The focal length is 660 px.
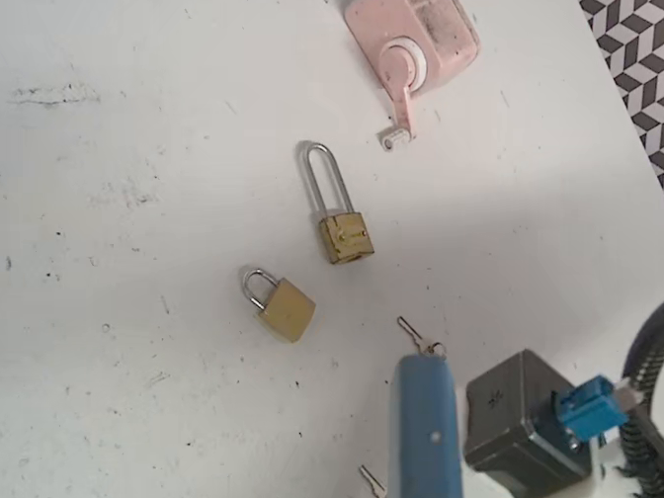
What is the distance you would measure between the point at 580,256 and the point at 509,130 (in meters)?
0.118

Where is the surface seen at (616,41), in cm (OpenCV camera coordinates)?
(34.9, -23.5, 76.2)

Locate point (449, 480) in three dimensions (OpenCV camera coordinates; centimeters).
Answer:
(1.7, 3.1, 9.3)

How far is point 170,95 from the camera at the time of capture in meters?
0.379

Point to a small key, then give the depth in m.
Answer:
[410, 330], 0.414 m

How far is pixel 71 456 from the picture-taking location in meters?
0.291

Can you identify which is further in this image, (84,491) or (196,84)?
(196,84)

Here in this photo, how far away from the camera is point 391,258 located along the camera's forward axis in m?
0.430

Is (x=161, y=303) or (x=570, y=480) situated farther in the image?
(x=161, y=303)

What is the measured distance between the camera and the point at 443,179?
1.592 ft

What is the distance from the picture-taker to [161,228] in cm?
34.9

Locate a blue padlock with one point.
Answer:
(426, 445)

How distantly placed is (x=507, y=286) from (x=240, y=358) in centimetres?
22.6

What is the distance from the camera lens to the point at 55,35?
35.3cm

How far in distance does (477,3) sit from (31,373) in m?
0.480

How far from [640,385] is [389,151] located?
0.978ft

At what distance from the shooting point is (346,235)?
400 mm

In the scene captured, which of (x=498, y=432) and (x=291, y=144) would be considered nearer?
(x=498, y=432)

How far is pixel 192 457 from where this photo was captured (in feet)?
1.039
